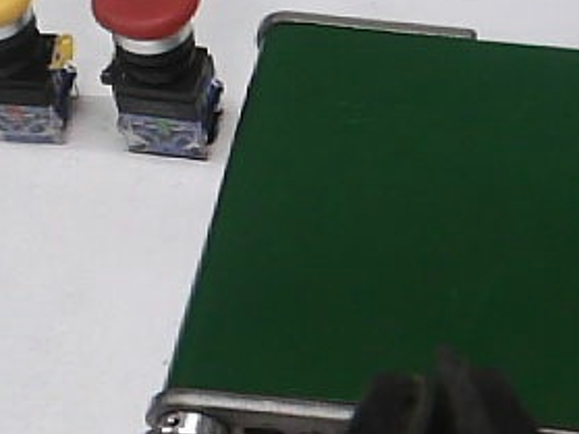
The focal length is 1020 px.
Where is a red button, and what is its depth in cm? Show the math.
Location: (144, 1)
Edge pixels: (92, 0), (198, 0)
Apparent span = 198 − 92 = 106 px
True span ≈ 3.7 cm
Distance from the camera = focal length × true span ÷ apparent span = 1020 × 3.7 ÷ 106 = 35.6 cm
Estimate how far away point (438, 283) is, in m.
0.308
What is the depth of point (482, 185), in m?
0.333
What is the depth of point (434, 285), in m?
0.308
